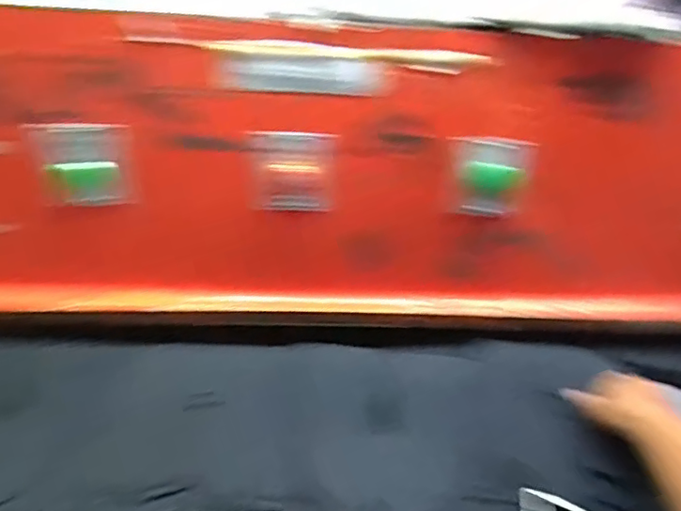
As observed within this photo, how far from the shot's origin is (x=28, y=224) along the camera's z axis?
0.670 m

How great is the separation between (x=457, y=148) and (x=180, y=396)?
40.2cm

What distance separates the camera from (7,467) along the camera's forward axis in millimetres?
613

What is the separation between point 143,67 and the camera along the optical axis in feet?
1.971

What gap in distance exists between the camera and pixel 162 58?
0.596m

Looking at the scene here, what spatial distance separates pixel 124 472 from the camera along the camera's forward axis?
63.3 centimetres

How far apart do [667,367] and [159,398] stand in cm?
62.7

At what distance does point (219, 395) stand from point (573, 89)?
0.557 m

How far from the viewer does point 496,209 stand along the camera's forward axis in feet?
2.156

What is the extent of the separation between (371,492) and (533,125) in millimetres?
521

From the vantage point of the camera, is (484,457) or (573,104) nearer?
(484,457)

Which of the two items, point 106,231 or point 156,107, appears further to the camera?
point 106,231

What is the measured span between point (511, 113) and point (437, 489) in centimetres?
40.5

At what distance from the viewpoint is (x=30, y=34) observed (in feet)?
1.938

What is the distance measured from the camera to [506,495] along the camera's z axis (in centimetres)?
56.9

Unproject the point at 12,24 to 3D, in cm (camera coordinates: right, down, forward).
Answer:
(-32.1, -22.6, 58.7)

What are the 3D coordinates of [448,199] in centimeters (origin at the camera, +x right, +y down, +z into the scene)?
(12.0, -6.2, 66.3)

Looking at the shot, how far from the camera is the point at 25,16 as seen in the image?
584mm

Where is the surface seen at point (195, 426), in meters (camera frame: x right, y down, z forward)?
(-0.157, 0.186, 0.649)

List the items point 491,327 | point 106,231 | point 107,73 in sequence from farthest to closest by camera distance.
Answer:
point 491,327
point 106,231
point 107,73

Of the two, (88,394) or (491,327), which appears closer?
(88,394)

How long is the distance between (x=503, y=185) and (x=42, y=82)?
1.604ft

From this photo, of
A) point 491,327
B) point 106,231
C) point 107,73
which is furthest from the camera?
point 491,327
